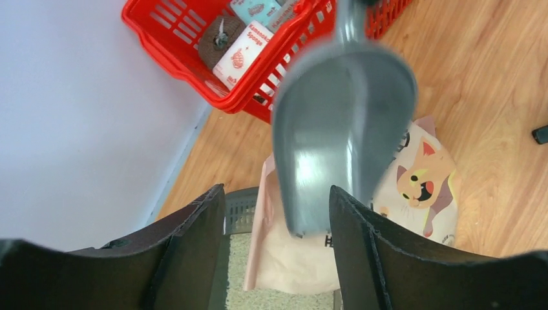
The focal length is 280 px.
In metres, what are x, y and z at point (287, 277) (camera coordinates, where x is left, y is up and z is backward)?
(-0.007, -0.108, -0.251)

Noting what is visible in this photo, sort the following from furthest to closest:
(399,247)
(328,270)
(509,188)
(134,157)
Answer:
(134,157)
(509,188)
(328,270)
(399,247)

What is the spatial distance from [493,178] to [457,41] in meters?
0.23

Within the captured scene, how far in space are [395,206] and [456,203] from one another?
0.308 feet

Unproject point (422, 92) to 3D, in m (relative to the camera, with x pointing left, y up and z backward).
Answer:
(-0.238, 0.109, -0.460)

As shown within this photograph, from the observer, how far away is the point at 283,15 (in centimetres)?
44.5

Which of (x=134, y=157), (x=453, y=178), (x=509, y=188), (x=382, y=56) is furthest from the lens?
(x=134, y=157)

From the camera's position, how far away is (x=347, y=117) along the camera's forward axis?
0.18 m

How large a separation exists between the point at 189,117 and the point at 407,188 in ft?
1.66

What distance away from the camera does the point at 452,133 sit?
1.398 ft

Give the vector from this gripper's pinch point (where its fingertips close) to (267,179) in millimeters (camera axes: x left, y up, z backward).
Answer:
(9, -1, -90)

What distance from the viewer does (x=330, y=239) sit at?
268 mm

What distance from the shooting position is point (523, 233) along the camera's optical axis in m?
0.36

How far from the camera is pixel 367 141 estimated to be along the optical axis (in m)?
0.18

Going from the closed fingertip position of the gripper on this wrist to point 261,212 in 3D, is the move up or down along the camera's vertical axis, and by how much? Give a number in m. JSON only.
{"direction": "down", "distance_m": 0.029}

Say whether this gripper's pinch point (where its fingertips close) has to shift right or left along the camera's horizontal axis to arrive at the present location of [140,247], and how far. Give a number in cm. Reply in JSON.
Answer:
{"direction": "left", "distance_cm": 3.2}

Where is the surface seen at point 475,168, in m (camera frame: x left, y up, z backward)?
(-0.286, -0.016, -0.401)

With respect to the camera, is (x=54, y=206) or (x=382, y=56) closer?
(x=382, y=56)

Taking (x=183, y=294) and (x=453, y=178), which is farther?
(x=453, y=178)

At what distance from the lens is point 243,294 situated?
1.621 feet

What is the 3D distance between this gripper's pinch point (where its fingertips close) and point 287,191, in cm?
4.4

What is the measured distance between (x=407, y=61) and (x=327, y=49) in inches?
16.17

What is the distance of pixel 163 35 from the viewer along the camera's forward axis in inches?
19.60

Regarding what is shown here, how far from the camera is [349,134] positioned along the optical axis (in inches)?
7.16

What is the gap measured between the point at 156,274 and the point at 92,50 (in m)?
0.51

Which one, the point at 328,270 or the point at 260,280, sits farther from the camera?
the point at 328,270

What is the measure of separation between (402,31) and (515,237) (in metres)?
0.37
